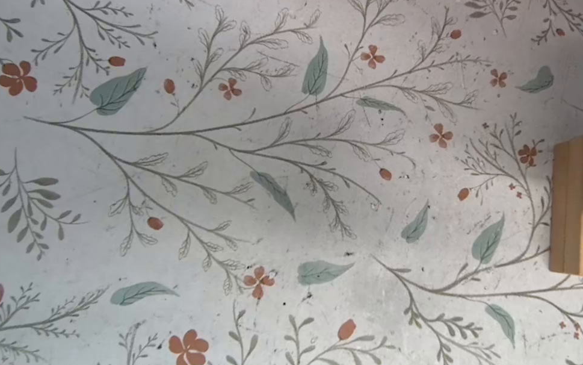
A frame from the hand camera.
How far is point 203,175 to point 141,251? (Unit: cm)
Roughly 4.8 cm

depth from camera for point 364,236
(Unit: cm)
Roughly 23.3 cm

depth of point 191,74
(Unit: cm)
Roughly 24.7 cm

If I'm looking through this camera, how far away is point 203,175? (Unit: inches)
Roughly 9.5 in

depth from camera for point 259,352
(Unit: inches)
Roughly 9.0 in

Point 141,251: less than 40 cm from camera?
Yes

